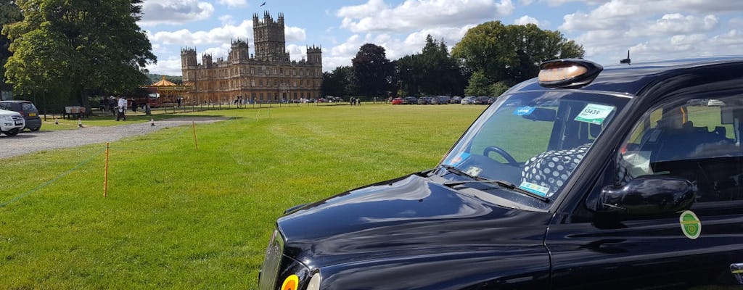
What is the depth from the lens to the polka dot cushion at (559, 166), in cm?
282.0
